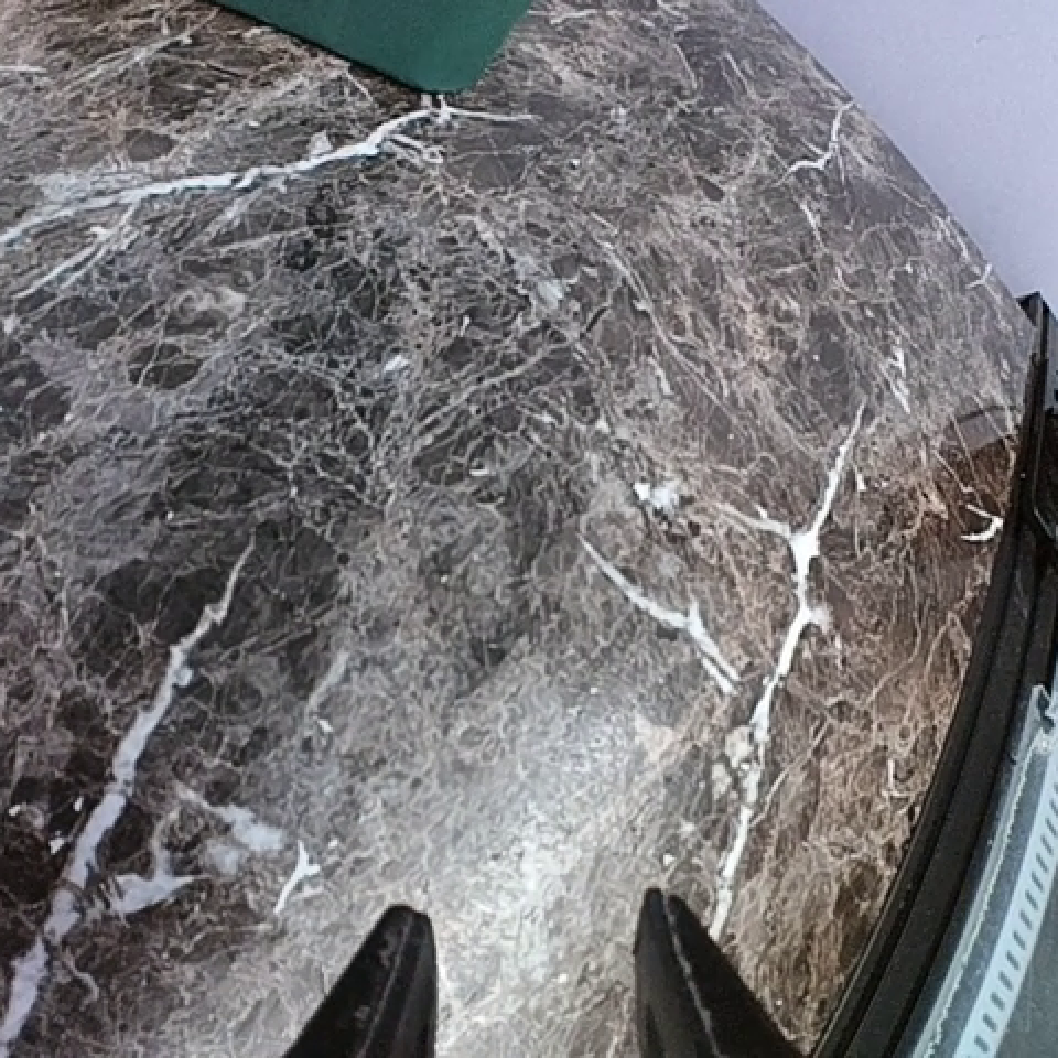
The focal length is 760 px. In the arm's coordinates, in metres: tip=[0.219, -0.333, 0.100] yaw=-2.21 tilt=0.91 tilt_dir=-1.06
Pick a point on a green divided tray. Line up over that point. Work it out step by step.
Green divided tray: at (433, 45)
Going straight down, the gripper lands at: (354, 881)
Gap right in the image ≈ -0.005 m, after correcting for the viewing angle (in raw pixels, the point is right of the landing spot)
Gap up in the image ≈ 0.268 m
Image right, in the arm's axes = (cos(yaw), sin(yaw)) = (cos(-2.21), sin(-2.21)) = (-0.597, -0.803)
Image up, in the arm's axes = (-sin(yaw), cos(yaw)) = (0.803, -0.597)
Move = gap right × image right + gap up × image up = -0.005 × (-0.597, -0.803) + 0.268 × (0.803, -0.597) = (0.218, -0.156) m
New position = tip + move = (0.219, -0.333) + (0.218, -0.156) = (0.437, -0.489) m
Length of the move = √(0.218² + (-0.156)²) = 0.268 m
Lined up to begin with (within 0.02 m)? 0.268 ≥ 0.02, so no
